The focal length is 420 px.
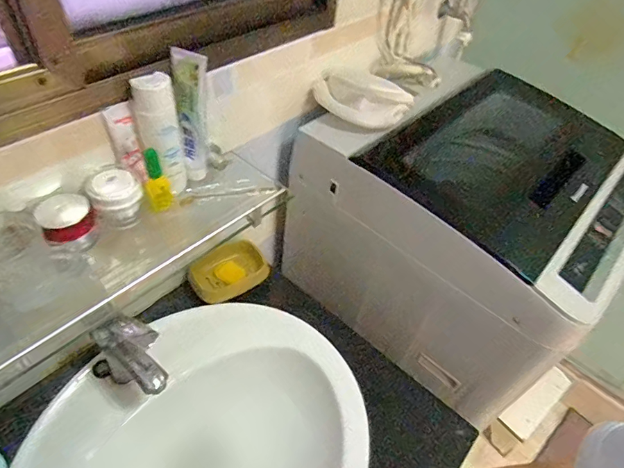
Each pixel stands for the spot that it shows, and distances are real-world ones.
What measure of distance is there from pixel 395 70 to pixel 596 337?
1156mm

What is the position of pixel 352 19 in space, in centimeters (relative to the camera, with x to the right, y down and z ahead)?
(7.7, -41.5, 82.0)

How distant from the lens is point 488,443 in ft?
4.683

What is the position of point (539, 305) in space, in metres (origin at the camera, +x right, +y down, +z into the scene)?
(0.332, 0.105, 0.628)

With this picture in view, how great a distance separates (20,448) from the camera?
58.1 cm

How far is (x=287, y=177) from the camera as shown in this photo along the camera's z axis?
872 mm

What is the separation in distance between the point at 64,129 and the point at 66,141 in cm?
1.5

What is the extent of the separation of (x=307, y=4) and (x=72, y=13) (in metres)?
0.405

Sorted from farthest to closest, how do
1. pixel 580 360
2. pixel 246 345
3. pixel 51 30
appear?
pixel 580 360, pixel 246 345, pixel 51 30

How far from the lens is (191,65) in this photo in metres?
0.551

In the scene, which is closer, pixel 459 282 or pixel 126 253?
pixel 126 253

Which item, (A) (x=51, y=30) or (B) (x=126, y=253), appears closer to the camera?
(A) (x=51, y=30)

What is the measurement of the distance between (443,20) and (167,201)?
3.062ft

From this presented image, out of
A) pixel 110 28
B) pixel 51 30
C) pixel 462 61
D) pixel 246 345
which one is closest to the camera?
pixel 51 30

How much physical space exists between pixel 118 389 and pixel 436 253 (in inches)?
22.24

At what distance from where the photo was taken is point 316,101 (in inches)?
31.99

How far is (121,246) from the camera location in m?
0.608

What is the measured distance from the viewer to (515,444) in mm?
1387

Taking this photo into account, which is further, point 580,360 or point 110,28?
point 580,360

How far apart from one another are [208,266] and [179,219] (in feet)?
0.739

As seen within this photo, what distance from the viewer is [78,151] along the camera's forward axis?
0.529m

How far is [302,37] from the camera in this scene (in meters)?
0.774

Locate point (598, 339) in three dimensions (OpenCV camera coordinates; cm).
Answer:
(97.2, 35.9, 146.3)
